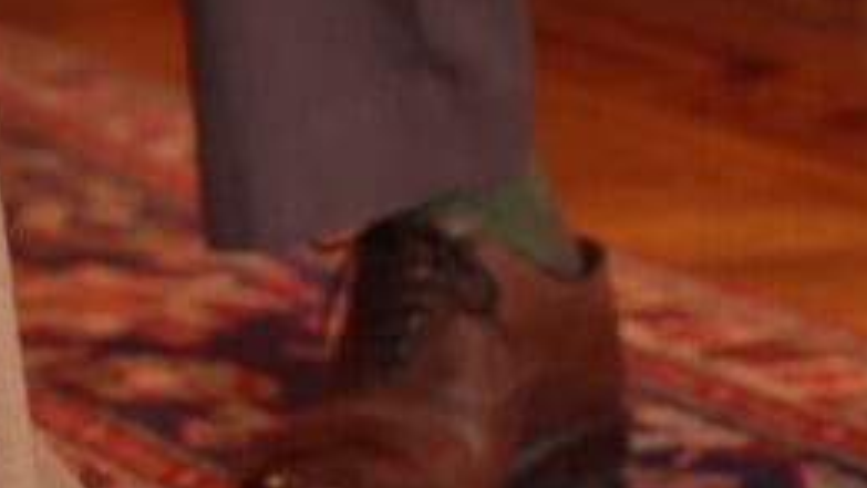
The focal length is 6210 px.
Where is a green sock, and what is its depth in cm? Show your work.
Location: (523, 217)
Edge pixels: (443, 197), (579, 247)
Span in pixels = sqrt((579 - 443)^2 + (247 - 197)^2) = 145 px
Real span ≈ 7.6 cm
Depth = focal length * real span / span in pixels = 6210 * 7.6 / 145 = 325.5 cm
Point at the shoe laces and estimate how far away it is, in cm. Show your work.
Location: (406, 290)
Edge pixels: (343, 343), (470, 237)
Span in pixels = sqrt((470 - 343)^2 + (343 - 237)^2) = 165 px
Real span ≈ 8.5 cm
Depth = focal length * real span / span in pixels = 6210 * 8.5 / 165 = 319.9 cm
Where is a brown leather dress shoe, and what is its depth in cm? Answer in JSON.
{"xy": [443, 403], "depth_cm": 312.8}
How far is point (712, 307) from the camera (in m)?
3.691
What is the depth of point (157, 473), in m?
3.260
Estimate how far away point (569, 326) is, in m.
3.230
